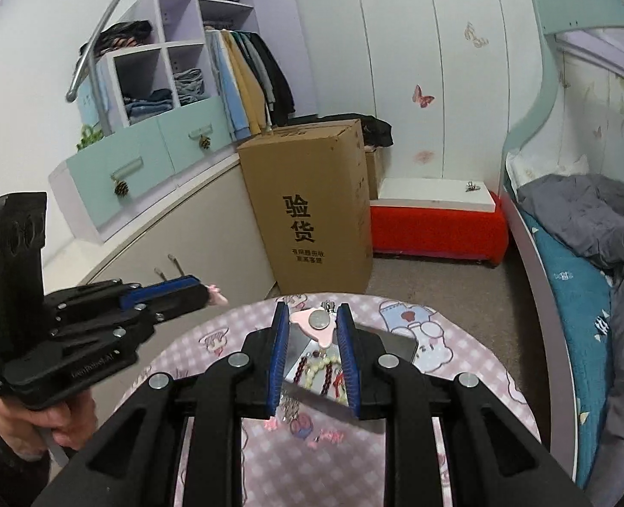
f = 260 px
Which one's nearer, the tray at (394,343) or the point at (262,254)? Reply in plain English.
Looking at the tray at (394,343) and the point at (262,254), what sits nearer the lens is the tray at (394,343).
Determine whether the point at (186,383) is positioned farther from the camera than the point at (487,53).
no
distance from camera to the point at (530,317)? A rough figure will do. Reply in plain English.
The point at (530,317) has a depth from the camera of 0.94 m.
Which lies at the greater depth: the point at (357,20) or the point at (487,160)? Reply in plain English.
Of the two, the point at (357,20) and the point at (487,160), the farther is the point at (487,160).
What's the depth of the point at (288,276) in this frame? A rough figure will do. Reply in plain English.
From the look of it, the point at (288,276) is 1.30 m from the camera.
